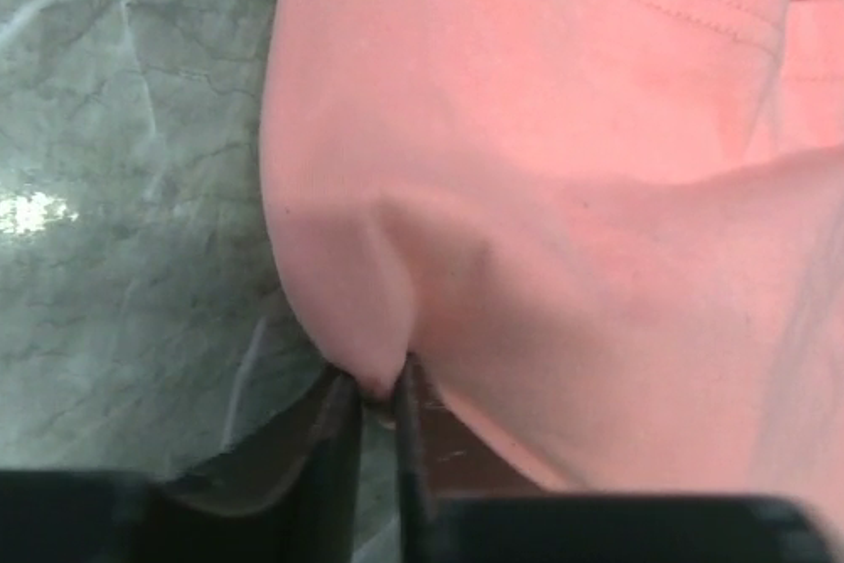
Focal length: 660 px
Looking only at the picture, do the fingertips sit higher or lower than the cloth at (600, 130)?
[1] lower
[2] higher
[1] lower
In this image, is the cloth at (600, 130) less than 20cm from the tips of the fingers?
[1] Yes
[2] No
[1] Yes
